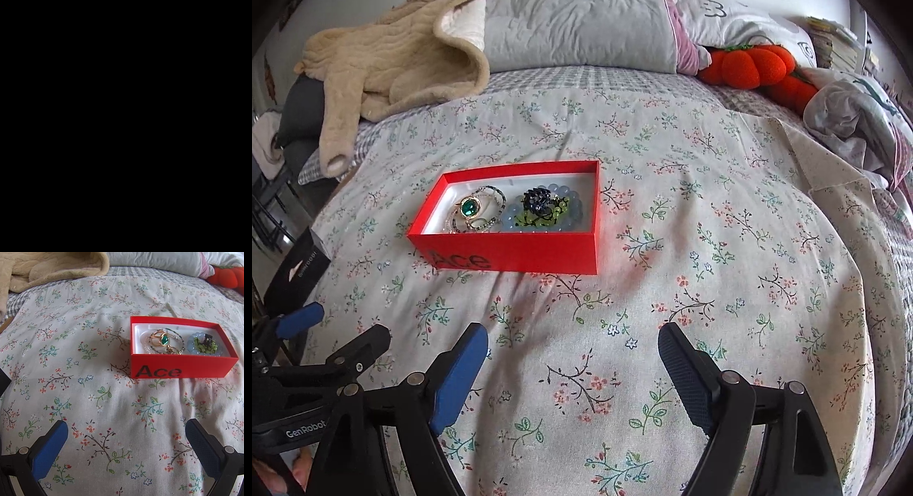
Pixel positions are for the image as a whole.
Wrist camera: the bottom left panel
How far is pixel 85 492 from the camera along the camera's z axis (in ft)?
0.37

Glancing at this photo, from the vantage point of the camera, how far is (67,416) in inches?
6.85

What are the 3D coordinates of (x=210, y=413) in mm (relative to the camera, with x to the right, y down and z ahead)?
(135, 60, 171)

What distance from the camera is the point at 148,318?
0.730 feet

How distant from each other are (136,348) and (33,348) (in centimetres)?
22.4

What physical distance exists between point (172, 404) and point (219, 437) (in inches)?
3.57

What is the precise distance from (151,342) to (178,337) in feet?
0.17

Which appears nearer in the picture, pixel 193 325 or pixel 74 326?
pixel 193 325

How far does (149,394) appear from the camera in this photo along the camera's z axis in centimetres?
19.9

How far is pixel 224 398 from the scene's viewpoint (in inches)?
6.99

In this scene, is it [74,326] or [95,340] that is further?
[74,326]

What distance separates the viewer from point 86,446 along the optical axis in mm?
153

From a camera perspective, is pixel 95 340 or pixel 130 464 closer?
pixel 130 464

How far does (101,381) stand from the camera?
0.680ft

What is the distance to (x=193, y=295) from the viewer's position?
37.7cm

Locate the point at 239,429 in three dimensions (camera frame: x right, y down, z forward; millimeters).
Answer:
(187, 86, 144)

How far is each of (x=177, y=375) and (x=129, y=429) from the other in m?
0.11
